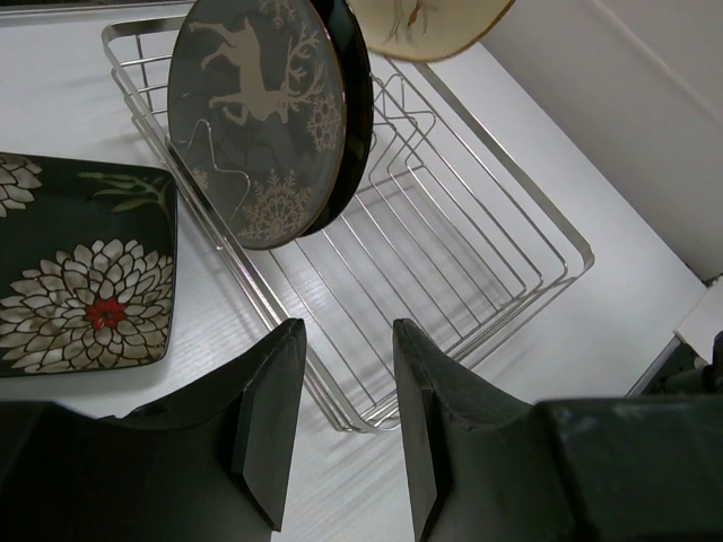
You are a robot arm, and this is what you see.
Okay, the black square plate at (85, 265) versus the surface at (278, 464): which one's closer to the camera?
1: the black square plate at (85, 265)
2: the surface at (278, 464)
2
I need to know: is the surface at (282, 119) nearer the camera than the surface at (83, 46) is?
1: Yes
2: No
1
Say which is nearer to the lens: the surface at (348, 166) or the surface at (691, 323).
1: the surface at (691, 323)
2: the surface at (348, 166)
2
